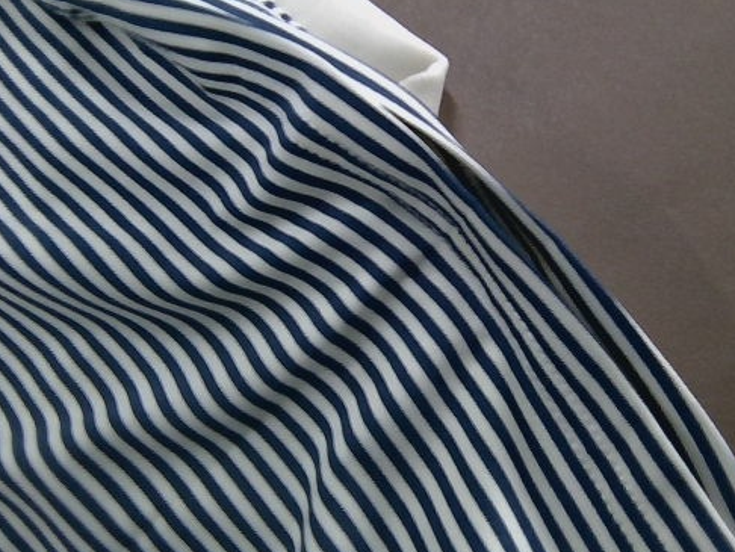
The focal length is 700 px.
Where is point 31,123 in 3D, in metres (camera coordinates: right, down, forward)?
(-0.096, -0.044, 0.207)

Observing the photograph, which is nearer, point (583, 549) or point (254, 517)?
point (583, 549)

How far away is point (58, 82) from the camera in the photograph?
0.21 meters

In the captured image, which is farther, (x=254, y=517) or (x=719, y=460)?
(x=254, y=517)

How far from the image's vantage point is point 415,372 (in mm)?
171

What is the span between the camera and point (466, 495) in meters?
0.17

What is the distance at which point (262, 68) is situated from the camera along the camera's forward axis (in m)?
0.18

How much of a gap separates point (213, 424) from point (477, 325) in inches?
2.84

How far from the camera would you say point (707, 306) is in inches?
6.57

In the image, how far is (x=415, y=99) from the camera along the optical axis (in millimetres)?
175

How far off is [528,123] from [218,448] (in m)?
0.12

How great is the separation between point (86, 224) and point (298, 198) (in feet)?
0.20

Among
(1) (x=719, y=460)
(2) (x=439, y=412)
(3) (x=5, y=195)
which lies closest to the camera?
(1) (x=719, y=460)

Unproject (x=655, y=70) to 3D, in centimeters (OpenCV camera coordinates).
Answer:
(7.6, -5.4, 18.0)

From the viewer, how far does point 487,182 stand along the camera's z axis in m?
0.16

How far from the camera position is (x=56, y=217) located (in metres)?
0.20

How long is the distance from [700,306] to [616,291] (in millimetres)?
20

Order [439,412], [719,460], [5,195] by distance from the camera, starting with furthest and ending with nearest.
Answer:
[5,195] > [439,412] > [719,460]

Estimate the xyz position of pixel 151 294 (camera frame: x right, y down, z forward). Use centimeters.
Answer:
(-5.7, 0.5, 18.8)

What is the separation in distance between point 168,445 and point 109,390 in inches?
0.91

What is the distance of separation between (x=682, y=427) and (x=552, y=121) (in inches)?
3.32

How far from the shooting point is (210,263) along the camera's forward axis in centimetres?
18.6
